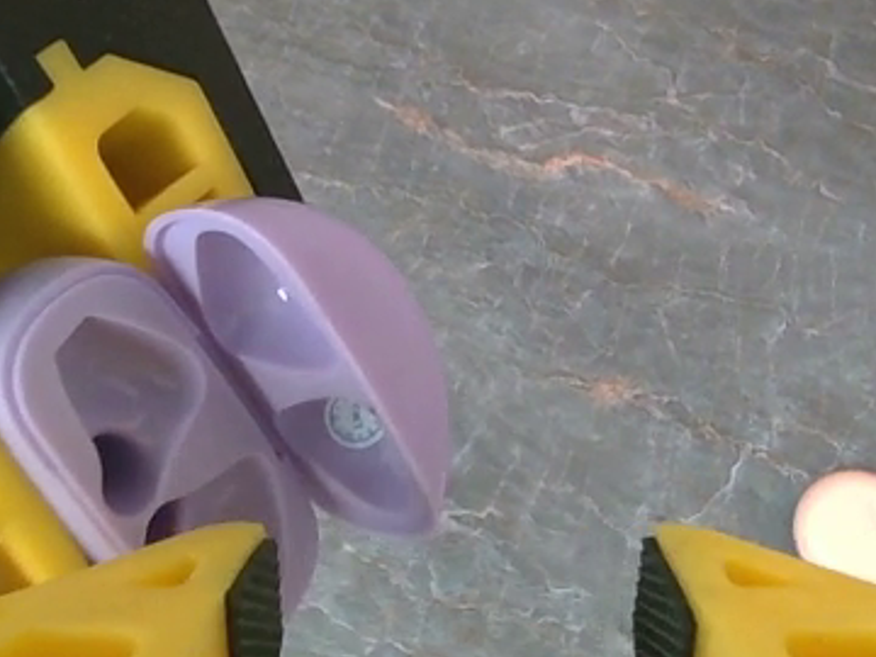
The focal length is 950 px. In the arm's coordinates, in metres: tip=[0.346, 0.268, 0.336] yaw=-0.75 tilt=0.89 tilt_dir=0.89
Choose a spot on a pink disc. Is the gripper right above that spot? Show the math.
Pink disc: pixel (862, 529)
Going straight down, the gripper lands at: (522, 629)
Gap right in the image ≈ 0.134 m
Gap up in the image ≈ 0.036 m
Image right, in the arm's axes = (cos(yaw), sin(yaw)) = (cos(-0.75), sin(-0.75)) = (0.732, -0.682)
Image up, in the arm's axes = (-sin(yaw), cos(yaw)) = (0.682, 0.732)
Move = gap right × image right + gap up × image up = 0.134 × (0.732, -0.682) + 0.036 × (0.682, 0.732) = (0.123, -0.065) m
New position = tip + move = (0.346, 0.268) + (0.123, -0.065) = (0.469, 0.203) m
Length of the move = √(0.123² + (-0.065)²) = 0.139 m
Lined up (within 0.02 m)? 0.139 ≥ 0.02, so no
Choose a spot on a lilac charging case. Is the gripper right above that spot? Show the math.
Lilac charging case: pixel (249, 383)
Going straight down, the gripper lands at: (522, 629)
Gap right in the image ≈ -0.024 m
Gap up in the image ≈ 0.020 m
Image right, in the arm's axes = (cos(yaw), sin(yaw)) = (cos(-0.75), sin(-0.75)) = (0.732, -0.682)
Image up, in the arm's axes = (-sin(yaw), cos(yaw)) = (0.682, 0.732)
Move = gap right × image right + gap up × image up = -0.024 × (0.732, -0.682) + 0.020 × (0.682, 0.732) = (-0.004, 0.031) m
New position = tip + move = (0.346, 0.268) + (-0.004, 0.031) = (0.342, 0.299) m
Length of the move = √((-0.004)² + 0.031²) = 0.031 m
Lined up (within 0.02 m)? 0.031 ≥ 0.02, so no
